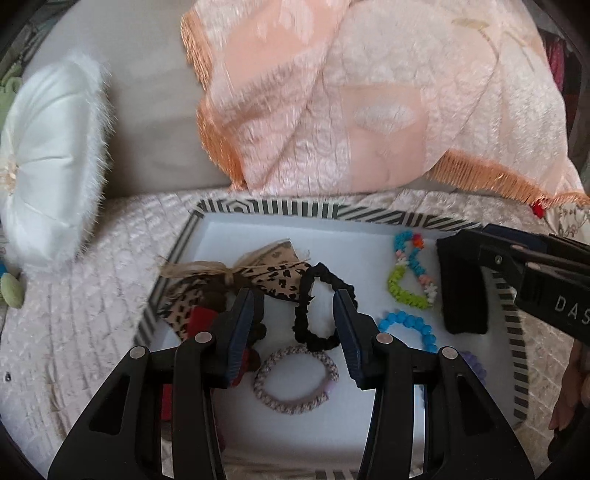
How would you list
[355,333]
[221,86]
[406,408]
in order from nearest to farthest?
[406,408], [355,333], [221,86]

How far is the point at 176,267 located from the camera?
17.0 centimetres

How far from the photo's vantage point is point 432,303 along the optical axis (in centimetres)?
17.8

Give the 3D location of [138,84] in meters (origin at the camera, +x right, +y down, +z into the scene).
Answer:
(-0.228, -0.234, 0.218)

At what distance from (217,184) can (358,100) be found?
0.789 feet

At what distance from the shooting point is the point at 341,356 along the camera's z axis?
15.8 cm

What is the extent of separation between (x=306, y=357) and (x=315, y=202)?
0.142 meters

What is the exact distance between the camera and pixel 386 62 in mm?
185

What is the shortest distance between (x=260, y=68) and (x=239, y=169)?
0.140 metres

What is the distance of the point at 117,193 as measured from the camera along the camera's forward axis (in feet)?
1.115

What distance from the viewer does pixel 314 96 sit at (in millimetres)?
227

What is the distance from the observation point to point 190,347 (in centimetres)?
6.9

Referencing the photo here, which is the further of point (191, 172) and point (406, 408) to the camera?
point (191, 172)

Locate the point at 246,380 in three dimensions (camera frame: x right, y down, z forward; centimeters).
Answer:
(-3.5, 10.5, 14.7)

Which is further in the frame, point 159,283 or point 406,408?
point 159,283

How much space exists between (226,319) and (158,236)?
0.753 ft

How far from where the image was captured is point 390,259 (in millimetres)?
215

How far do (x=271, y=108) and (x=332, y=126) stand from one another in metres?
0.076

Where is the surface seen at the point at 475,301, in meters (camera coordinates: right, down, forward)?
(0.161, 0.053, 0.147)

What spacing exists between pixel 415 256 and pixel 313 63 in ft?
0.761

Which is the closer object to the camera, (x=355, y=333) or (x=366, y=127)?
(x=355, y=333)

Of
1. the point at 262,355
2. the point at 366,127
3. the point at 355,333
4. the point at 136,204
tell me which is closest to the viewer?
the point at 355,333

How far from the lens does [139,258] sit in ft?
0.774
